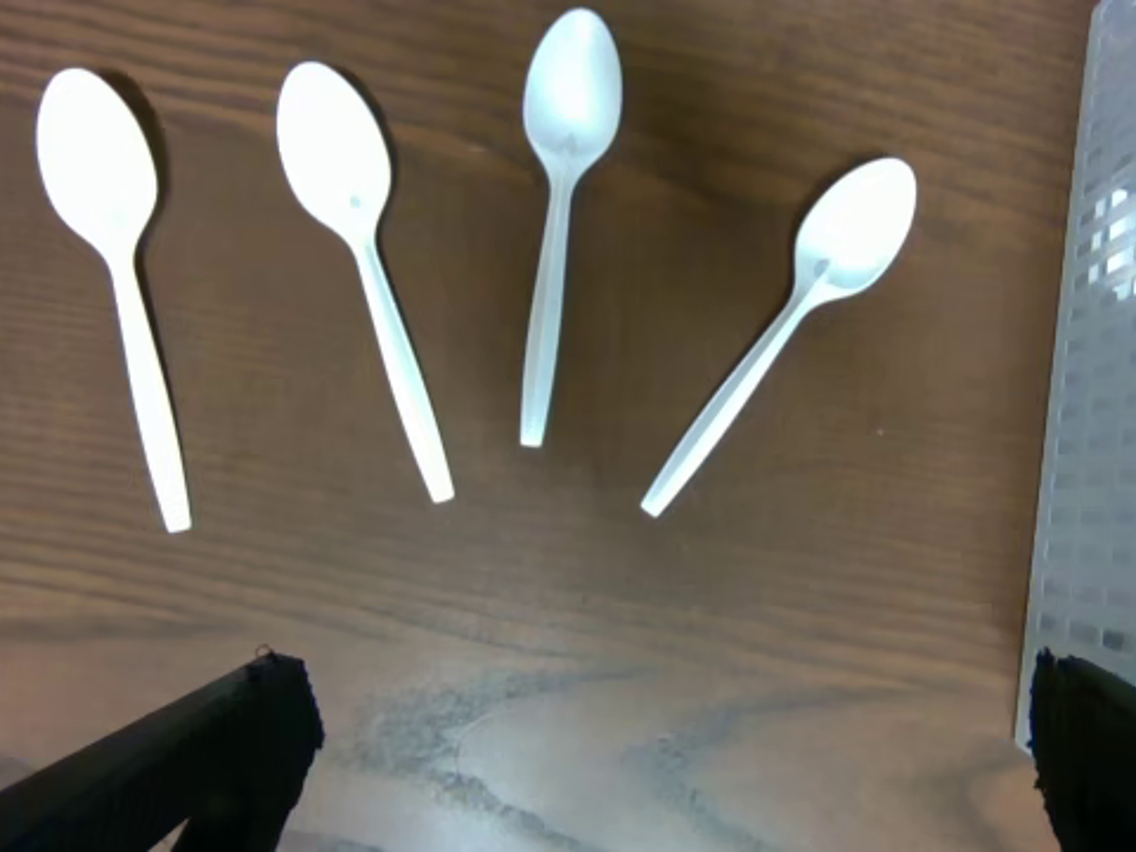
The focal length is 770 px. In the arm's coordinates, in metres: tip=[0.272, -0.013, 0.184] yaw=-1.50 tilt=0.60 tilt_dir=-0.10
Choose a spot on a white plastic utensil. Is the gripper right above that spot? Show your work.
White plastic utensil: pixel (93, 143)
Where the gripper would land: (599, 586)
Offset right in the picture ≈ -0.189 m
Offset up in the picture ≈ 0.158 m
Picture right, in the arm's axes = (cos(yaw), sin(yaw)) = (cos(-1.50), sin(-1.50)) = (0.071, -0.997)
Picture up, in the arm's axes = (-sin(yaw), cos(yaw)) = (0.997, 0.071)
Move = offset right · picture right + offset up · picture up = -0.189 · (0.071, -0.997) + 0.158 · (0.997, 0.071) = (0.144, 0.200) m
Target = tip + move = (0.272, -0.013) + (0.144, 0.200) = (0.416, 0.187) m
Distance to move = √(0.144² + 0.200²) = 0.246 m
Lined up (within 0.02 m)? 0.246 ≥ 0.02, so no
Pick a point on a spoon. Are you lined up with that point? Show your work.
Spoon: pixel (855, 226)
Where the gripper would land: (599, 586)
Offset right in the picture ≈ 0.097 m
Offset up in the picture ≈ 0.141 m
Picture right, in the arm's axes = (cos(yaw), sin(yaw)) = (cos(-1.50), sin(-1.50)) = (0.071, -0.997)
Picture up, in the arm's axes = (-sin(yaw), cos(yaw)) = (0.997, 0.071)
Move = offset right · picture right + offset up · picture up = 0.097 · (0.071, -0.997) + 0.141 · (0.997, 0.071) = (0.147, -0.087) m
Target = tip + move = (0.272, -0.013) + (0.147, -0.087) = (0.419, -0.100) m
Distance to move = √(0.147² + (-0.087)²) = 0.171 m
Lined up (within 0.02 m)? 0.171 ≥ 0.02, so no
